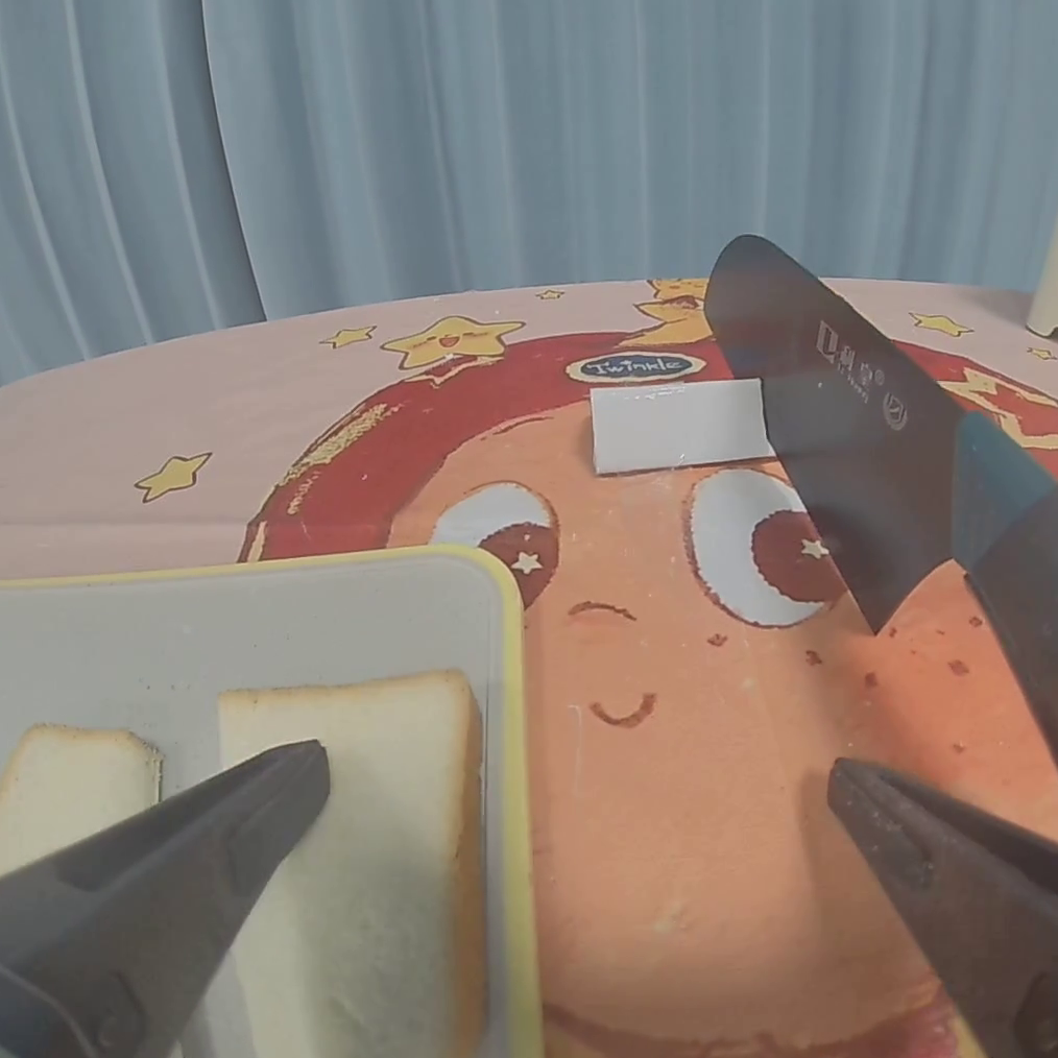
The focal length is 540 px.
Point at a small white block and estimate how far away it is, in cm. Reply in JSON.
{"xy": [692, 423], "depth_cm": 17.8}
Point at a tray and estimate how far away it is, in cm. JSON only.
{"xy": [142, 656], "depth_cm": 12.0}
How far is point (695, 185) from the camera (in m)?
0.76
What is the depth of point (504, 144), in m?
0.71
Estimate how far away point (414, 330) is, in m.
0.32
